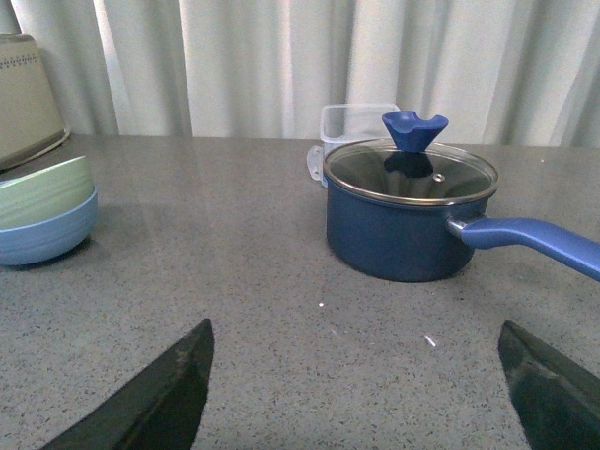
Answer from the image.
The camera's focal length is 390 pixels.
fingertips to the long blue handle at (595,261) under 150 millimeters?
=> no
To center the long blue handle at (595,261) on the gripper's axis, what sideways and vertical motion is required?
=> 164 millimeters right, 61 millimeters down
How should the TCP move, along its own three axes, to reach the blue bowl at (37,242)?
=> 269 millimeters left, 113 millimeters down, 239 millimeters forward
